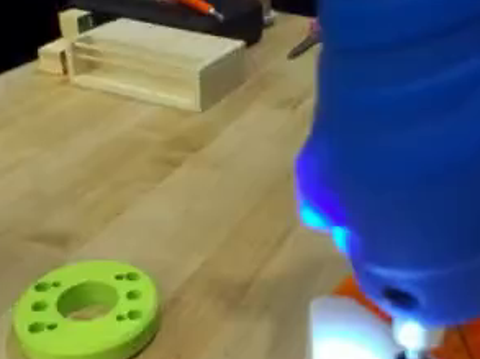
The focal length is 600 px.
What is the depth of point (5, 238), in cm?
46.1
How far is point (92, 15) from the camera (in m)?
0.79
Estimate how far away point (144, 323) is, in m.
0.36
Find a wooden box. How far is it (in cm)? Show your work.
Position in the image: (176, 68)
Edge pixels: (69, 47), (243, 81)
Span in the image = sqrt((243 - 69)**2 + (81 - 47)**2) = 177 px
Physical span ~ 21.1 cm
Depth = focal length * physical span / span in the image = 600 * 21.1 / 177 = 71.5 cm
